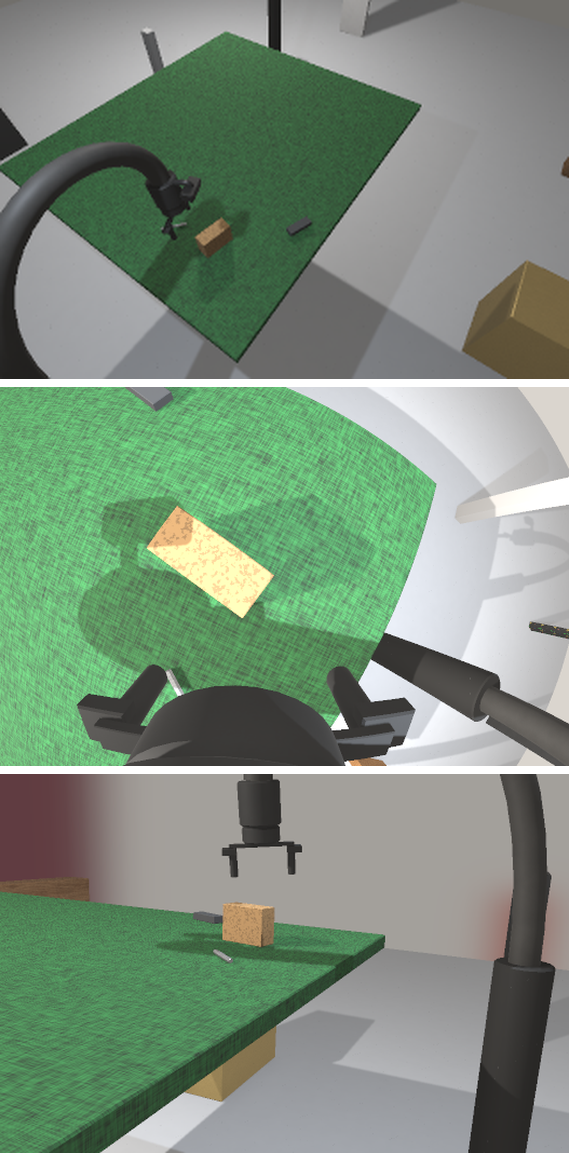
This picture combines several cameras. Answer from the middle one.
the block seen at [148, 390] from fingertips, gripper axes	Left: 121 millimeters; up: 268 millimeters; forward: 140 millimeters.
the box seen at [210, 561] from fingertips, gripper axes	Left: 28 millimeters; up: 57 millimeters; forward: 67 millimeters.
